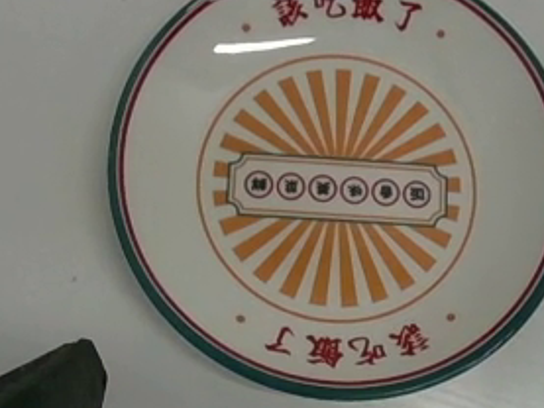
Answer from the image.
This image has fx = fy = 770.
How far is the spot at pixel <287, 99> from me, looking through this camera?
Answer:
35.4 cm
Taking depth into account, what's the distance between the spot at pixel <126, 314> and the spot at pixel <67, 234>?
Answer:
4.4 cm
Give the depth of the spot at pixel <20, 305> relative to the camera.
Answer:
33.4 cm
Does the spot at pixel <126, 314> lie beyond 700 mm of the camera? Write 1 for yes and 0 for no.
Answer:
0
